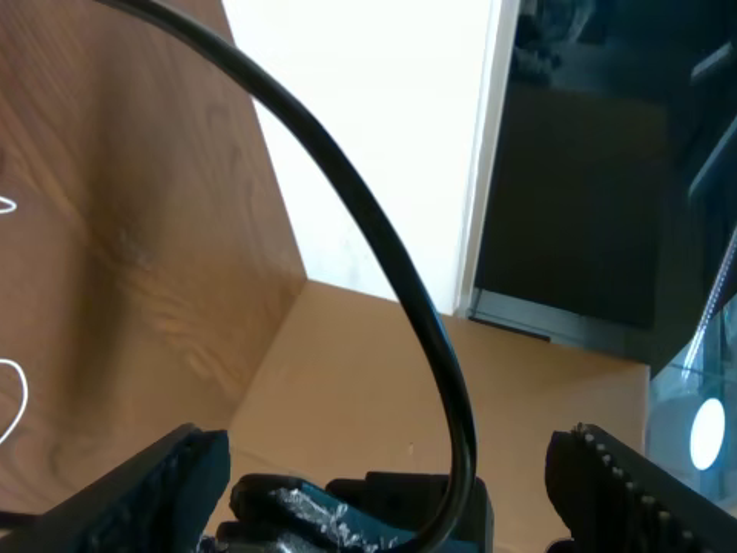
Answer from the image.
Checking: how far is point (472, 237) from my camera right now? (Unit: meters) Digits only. 0.884
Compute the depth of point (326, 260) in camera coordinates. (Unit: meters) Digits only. 1.108
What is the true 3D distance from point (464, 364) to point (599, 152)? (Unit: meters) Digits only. 0.644
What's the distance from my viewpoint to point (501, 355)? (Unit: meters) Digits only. 1.047
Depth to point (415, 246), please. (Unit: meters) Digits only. 0.954
